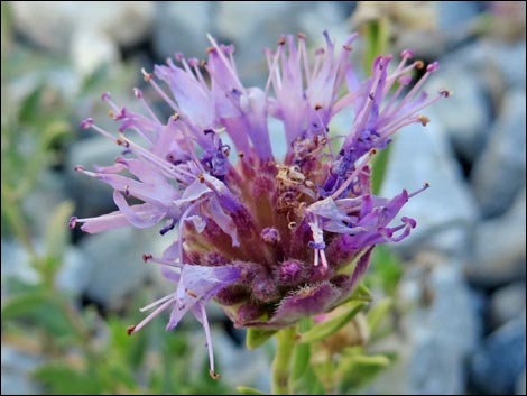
sensor-to-leaf located at (332, 323) distance ... 4.5 inches
range to the flower located at (255, 191) ... 4.4 inches
nearer of the stone located at (442, 194) and the stem located at (283, 361) ... the stem
point (71, 282) distance to camera ... 8.7 inches
